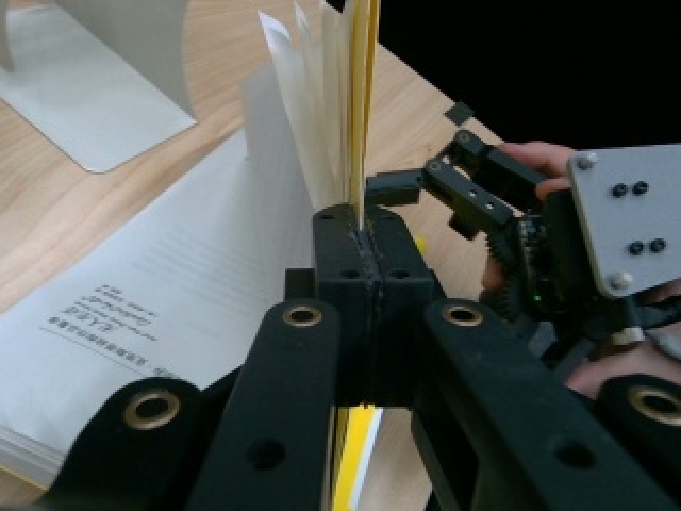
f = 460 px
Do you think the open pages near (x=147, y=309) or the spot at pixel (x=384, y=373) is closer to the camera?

spot at pixel (x=384, y=373)

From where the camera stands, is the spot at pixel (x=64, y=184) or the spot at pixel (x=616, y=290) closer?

spot at pixel (x=616, y=290)

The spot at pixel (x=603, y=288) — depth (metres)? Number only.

0.180

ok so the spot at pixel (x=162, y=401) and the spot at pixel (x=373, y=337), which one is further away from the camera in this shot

spot at pixel (x=373, y=337)

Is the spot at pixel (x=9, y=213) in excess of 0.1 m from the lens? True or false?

True.

